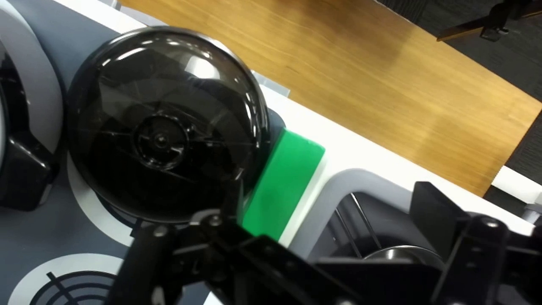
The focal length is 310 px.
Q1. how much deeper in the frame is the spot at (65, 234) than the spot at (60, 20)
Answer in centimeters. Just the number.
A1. 3.3

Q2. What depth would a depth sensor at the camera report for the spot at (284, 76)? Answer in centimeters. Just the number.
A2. 69.7

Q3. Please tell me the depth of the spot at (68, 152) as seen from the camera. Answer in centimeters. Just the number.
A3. 19.3

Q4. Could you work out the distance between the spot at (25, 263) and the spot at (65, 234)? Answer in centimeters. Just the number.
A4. 3.6

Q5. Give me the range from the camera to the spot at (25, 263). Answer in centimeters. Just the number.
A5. 21.0

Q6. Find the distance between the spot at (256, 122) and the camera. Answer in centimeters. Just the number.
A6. 19.0

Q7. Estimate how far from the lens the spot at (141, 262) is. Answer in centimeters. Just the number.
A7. 9.3

